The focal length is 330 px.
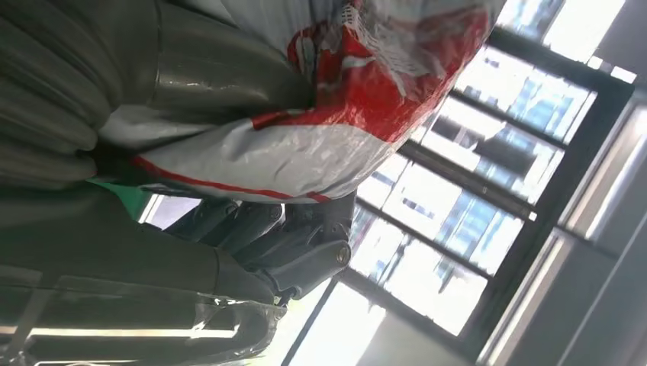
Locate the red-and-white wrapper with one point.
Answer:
(336, 114)

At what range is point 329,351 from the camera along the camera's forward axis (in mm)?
2921

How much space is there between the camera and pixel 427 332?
8.717ft
